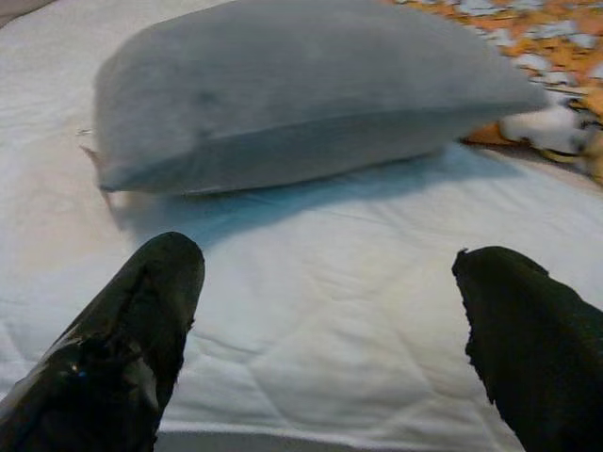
What's the camera's distance to the spot at (405,56)? Measure in inches. Approximately 12.6 inches
Compute the depth of the spot at (466,61) in camera coordinates. Measure in inches. Approximately 13.5 inches
Compare the spot at (117,282) with the spot at (413,230): which one is closer to the camera? The spot at (117,282)
Give the depth of the spot at (351,266) relative to the camera. Measure in inches. Approximately 13.1 inches
Please report the distance between the lens and the spot at (276,322). Measure in inches. Approximately 11.8 inches
The spot at (413,230) is how far from the spot at (276,322)? Measure in inches. Approximately 6.2 inches
Give the depth of the spot at (298,174) relative to the camera. Measure in inches. Approximately 13.4 inches
